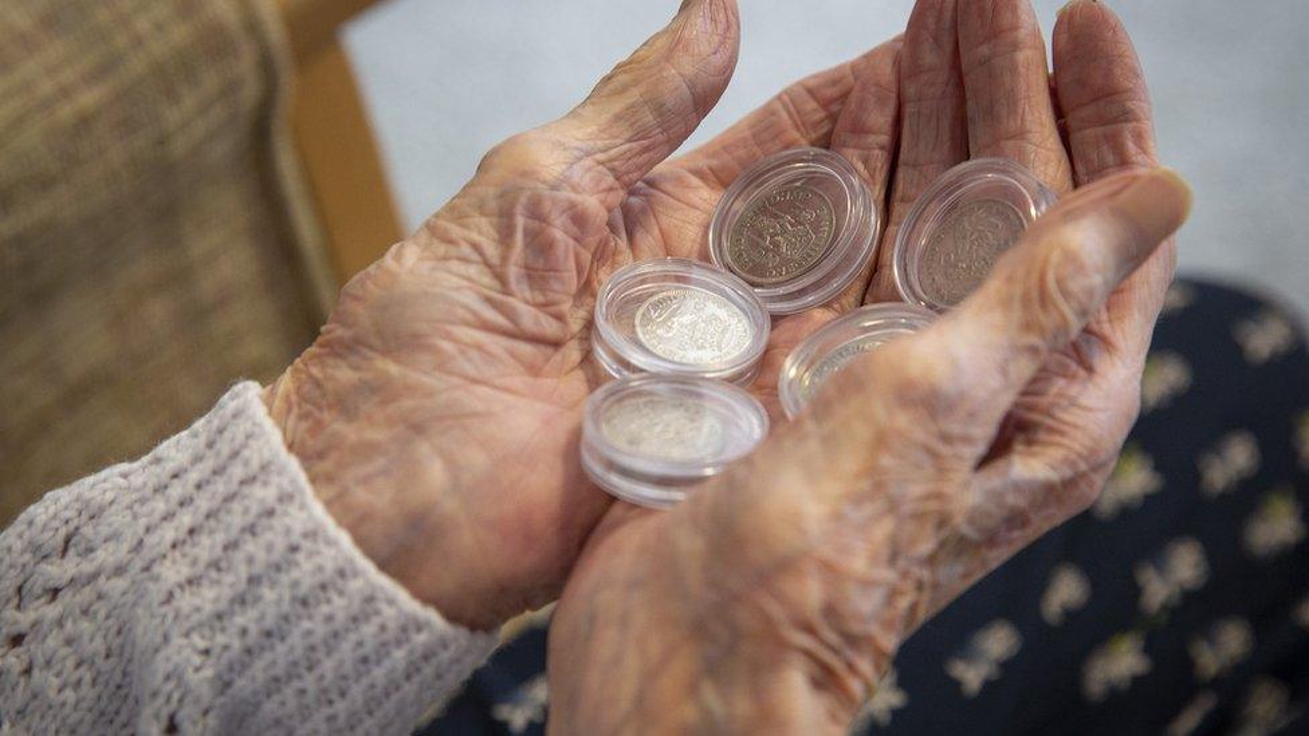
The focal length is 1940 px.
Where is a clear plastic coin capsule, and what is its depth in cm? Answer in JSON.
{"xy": [667, 435], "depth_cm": 34.7}
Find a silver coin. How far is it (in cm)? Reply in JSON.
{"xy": [664, 428], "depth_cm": 34.7}
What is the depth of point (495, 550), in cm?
33.4
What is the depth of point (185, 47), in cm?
41.9
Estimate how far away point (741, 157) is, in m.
0.394
